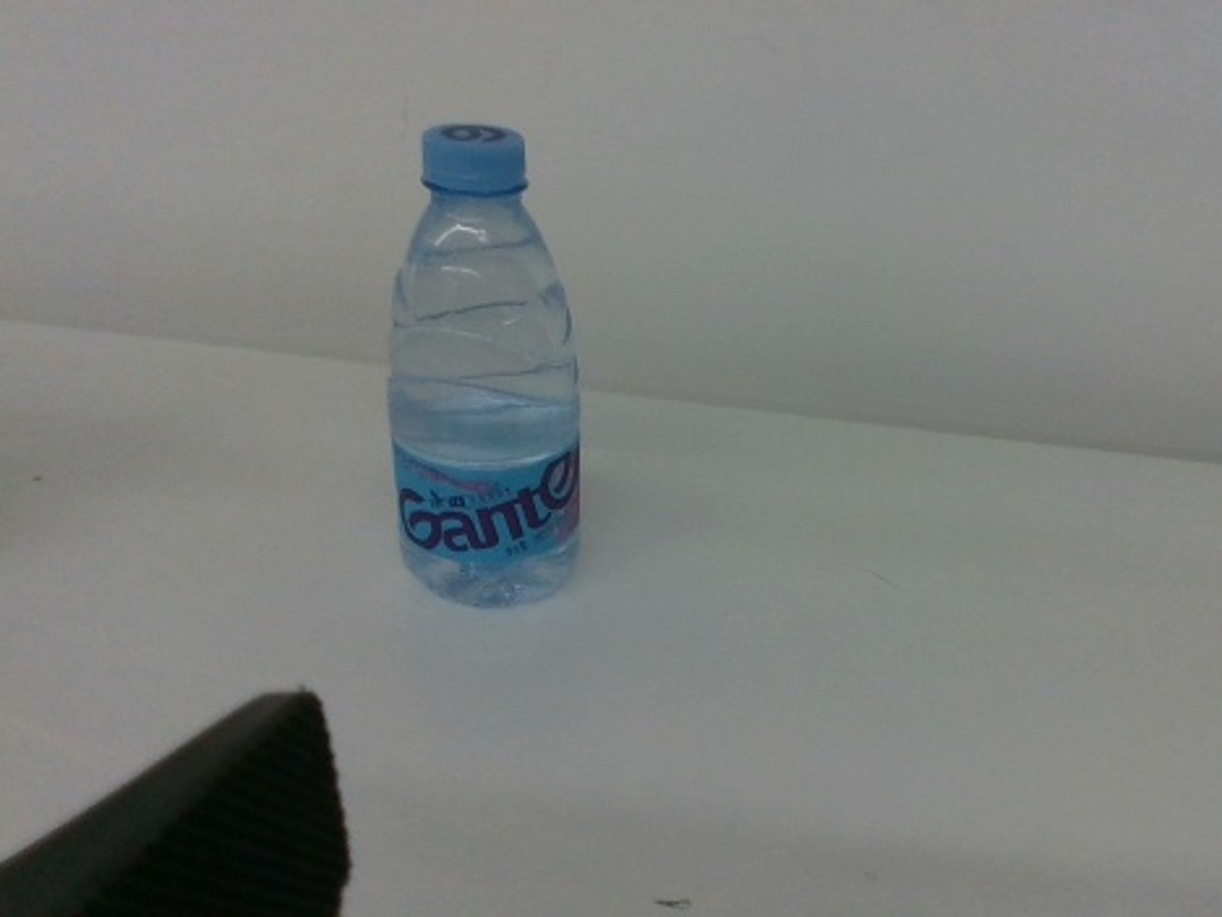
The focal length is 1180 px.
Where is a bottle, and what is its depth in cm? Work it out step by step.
Position in the image: (481, 317)
Endpoints: (392, 365), (575, 365)
Apparent span = 575 - 392 = 183 px
Real span ≈ 6.0 cm
Distance from the camera = focal length × real span / apparent span = 1180 × 6.0 / 183 = 38.7 cm
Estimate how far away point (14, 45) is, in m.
0.60
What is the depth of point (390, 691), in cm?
39.2
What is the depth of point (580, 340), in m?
0.65
